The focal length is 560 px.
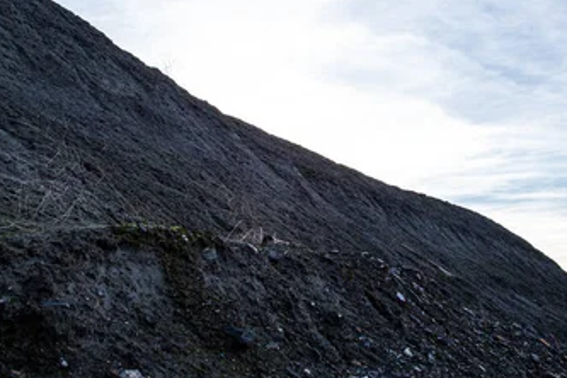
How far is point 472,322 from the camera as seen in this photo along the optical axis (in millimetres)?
11059

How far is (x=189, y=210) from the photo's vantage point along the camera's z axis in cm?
895

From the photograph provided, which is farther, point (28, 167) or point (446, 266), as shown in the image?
point (446, 266)

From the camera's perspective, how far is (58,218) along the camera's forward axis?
566 cm

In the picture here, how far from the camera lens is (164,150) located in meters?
10.9

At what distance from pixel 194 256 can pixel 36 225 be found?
182 centimetres

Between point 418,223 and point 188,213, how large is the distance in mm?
14192

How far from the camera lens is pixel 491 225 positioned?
3036 centimetres

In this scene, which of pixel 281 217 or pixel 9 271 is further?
pixel 281 217

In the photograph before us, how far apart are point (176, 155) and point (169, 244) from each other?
5074 mm

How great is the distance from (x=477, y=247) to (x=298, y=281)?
18565 mm

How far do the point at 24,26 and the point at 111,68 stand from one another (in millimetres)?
2075

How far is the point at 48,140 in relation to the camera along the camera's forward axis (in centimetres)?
795

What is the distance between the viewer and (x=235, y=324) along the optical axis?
599cm

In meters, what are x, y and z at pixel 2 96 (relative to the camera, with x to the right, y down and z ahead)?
(-4.21, -1.40, 8.32)

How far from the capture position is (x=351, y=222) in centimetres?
1565

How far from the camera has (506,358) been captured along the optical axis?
10176 millimetres

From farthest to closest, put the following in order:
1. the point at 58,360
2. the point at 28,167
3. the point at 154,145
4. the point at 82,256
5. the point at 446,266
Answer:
1. the point at 446,266
2. the point at 154,145
3. the point at 28,167
4. the point at 82,256
5. the point at 58,360

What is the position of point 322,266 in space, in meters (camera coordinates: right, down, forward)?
(0.59, 1.15, 8.49)

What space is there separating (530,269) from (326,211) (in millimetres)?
15781

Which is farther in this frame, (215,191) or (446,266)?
(446,266)

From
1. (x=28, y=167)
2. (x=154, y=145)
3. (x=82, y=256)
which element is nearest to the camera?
(x=82, y=256)

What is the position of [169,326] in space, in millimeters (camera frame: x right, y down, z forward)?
(-1088, 1300, 5427)
